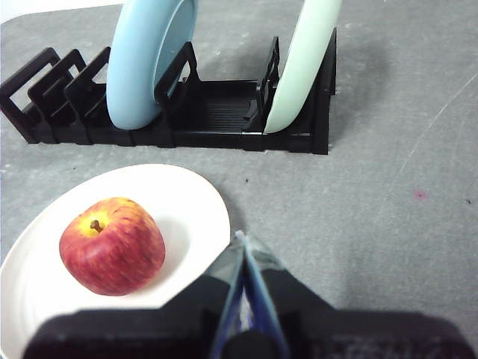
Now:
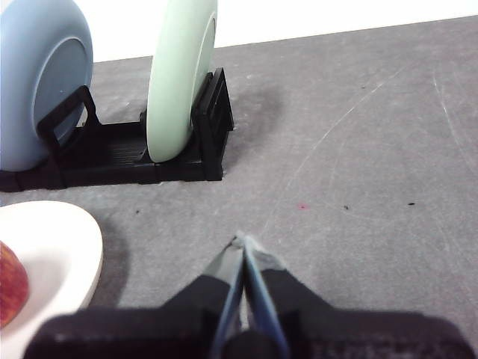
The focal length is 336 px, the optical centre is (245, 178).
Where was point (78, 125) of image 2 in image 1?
[179, 79]
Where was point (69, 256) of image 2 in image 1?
[192, 220]
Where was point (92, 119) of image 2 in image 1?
[194, 76]
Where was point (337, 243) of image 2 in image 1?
[459, 240]
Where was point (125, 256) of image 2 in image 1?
[242, 226]
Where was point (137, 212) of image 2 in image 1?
[247, 180]
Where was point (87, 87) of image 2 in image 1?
[191, 42]
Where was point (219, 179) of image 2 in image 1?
[326, 153]
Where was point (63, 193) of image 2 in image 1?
[174, 152]
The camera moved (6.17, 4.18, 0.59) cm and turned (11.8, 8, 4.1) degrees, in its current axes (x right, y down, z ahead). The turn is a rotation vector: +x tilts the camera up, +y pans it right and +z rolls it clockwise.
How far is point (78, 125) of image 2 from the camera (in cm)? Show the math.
Same point in image 1: (179, 79)
Lens distortion: small
Corrected for the turn = (179, 79) rotated by (-11.8, -8, -4.1) degrees = (127, 155)
Parallax in x = 127 − 78 = 49 px
Pixels from centre = 127 − 245 = -118 px
Depth = (focal length × move right − pixels from centre × move ahead) ÷ parallax = (336 × 6.17 − (-118) × 0.59) ÷ 49 = (2073.12 − (-69.62)) ÷ 49 = 2142.74 ÷ 49 = 43.7 cm
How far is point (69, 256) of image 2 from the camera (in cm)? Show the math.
Same point in image 1: (192, 220)
Lens distortion: small
Corrected for the turn = (192, 220) rotated by (-11.8, -8, -4.1) degrees = (144, 302)
Parallax in x = 144 − 69 = 75 px
Pixels from centre = 144 − 245 = -101 px
Depth = (focal length × move right − pixels from centre × move ahead) ÷ parallax = (336 × 6.17 − (-101) × 0.59) ÷ 75 = (2073.12 − (-59.59)) ÷ 75 = 2132.71 ÷ 75 = 28.4 cm
